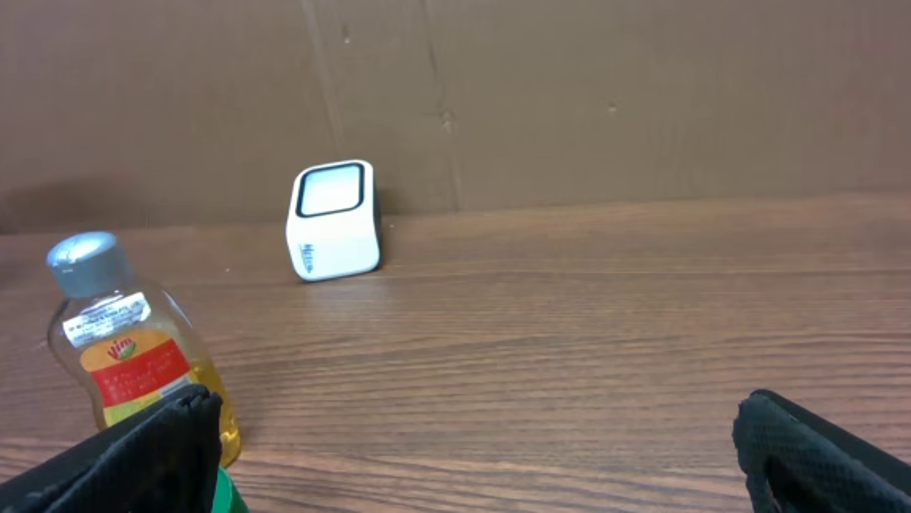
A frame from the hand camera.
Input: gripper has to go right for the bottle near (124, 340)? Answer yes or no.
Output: no
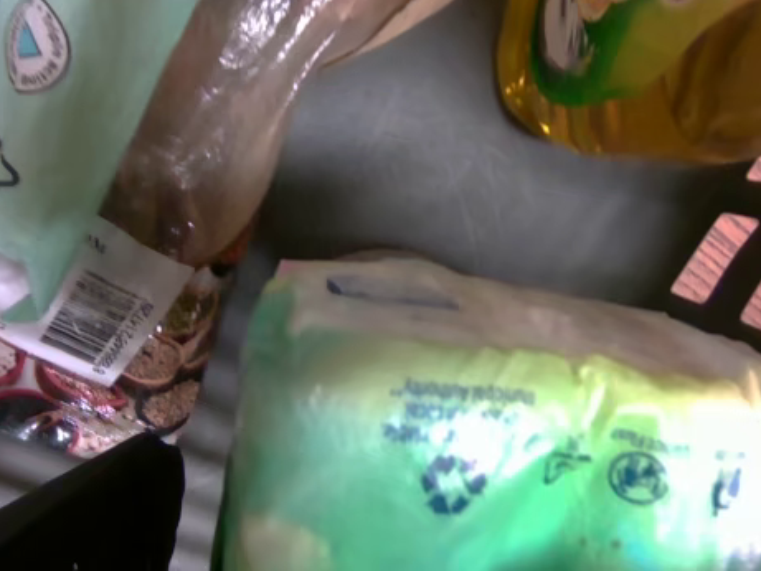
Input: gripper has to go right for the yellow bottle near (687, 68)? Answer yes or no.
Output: yes
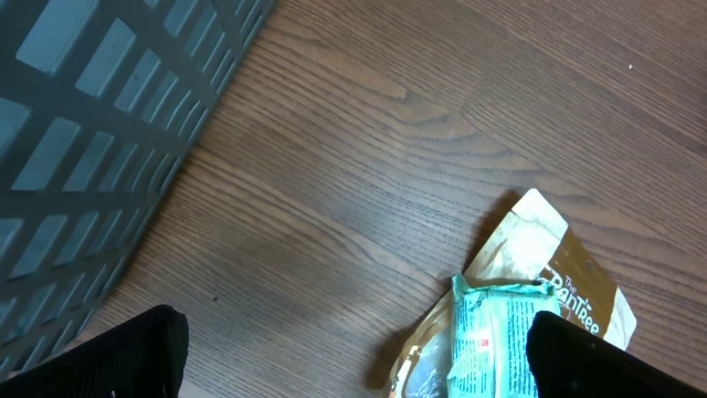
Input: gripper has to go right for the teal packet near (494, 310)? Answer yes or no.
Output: yes
